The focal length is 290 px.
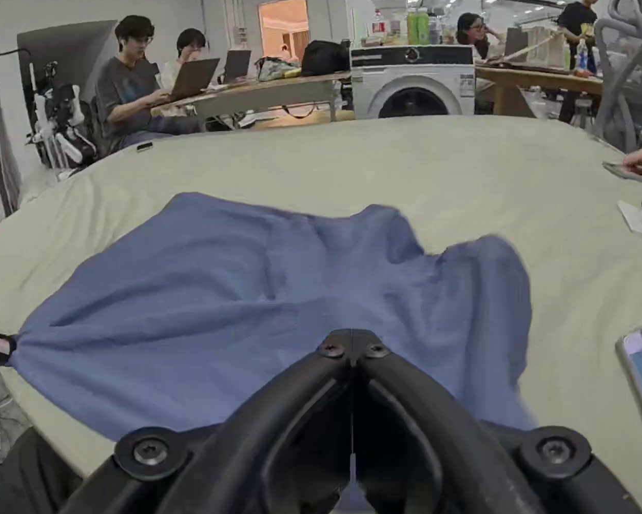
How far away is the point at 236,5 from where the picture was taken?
14.788 ft

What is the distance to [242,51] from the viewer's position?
1.371 meters

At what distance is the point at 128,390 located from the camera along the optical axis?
0.213m

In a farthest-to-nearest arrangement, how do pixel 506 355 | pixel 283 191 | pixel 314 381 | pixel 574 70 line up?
pixel 574 70
pixel 283 191
pixel 506 355
pixel 314 381

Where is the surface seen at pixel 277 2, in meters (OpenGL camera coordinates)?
(-1.105, 5.318, -4.551)

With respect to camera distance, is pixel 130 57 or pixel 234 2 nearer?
pixel 130 57

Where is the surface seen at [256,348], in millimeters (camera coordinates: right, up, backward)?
(-56, -80, -244)

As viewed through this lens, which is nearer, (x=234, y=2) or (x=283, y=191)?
(x=283, y=191)

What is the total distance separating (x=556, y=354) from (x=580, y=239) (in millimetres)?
192

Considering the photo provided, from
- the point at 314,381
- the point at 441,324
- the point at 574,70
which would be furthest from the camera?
the point at 574,70

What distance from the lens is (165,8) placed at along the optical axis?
3627 mm

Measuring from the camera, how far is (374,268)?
0.296 m

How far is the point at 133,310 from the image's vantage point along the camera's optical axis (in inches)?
11.35

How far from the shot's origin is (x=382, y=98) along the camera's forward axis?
1.211m

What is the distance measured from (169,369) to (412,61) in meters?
1.379

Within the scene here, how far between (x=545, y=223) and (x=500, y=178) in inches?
6.38

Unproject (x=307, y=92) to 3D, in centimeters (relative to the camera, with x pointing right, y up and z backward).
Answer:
(-7.5, 74.8, -119.5)

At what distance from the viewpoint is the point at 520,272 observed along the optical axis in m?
0.243

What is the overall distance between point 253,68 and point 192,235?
67.02 inches

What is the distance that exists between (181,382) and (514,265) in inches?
12.72

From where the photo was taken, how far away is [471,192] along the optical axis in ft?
1.365

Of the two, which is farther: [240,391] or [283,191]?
[283,191]
